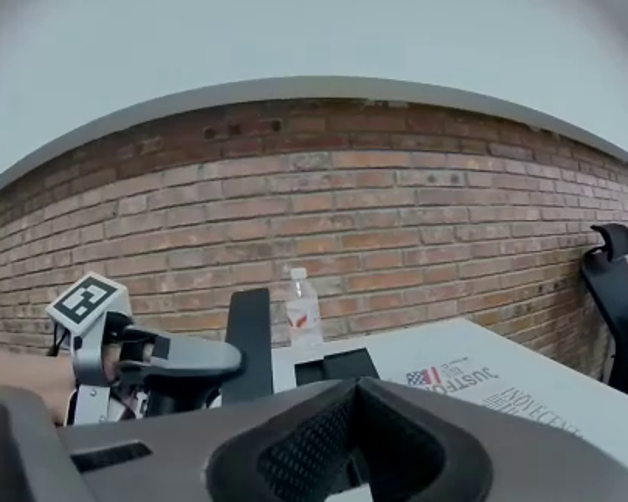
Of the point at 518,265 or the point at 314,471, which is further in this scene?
the point at 518,265

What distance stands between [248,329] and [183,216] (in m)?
0.543

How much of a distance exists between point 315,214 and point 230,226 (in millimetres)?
238

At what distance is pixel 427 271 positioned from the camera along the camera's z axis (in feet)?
2.133

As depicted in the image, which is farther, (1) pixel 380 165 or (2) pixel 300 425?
(1) pixel 380 165

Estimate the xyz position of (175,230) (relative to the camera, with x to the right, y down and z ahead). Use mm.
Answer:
(-399, -62, 650)

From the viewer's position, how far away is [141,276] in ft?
2.138

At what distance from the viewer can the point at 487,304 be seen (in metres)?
0.650

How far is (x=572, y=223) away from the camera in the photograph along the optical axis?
647 millimetres

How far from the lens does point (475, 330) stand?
1.738 feet

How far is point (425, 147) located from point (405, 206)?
0.208 m

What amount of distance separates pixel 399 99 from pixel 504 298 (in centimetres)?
75.5

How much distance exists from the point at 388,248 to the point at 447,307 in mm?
278

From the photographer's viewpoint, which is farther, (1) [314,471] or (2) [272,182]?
(2) [272,182]

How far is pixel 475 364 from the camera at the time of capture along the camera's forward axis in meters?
0.328

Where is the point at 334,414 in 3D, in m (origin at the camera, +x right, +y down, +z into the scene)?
(0.006, 0.066, 0.082)

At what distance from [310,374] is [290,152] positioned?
56.7 cm

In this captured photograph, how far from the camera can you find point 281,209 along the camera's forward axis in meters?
0.650

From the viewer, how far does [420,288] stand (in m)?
0.650

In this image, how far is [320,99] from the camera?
64.5 cm

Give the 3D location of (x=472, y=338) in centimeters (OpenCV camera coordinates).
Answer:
(40.4, 22.8, 49.5)
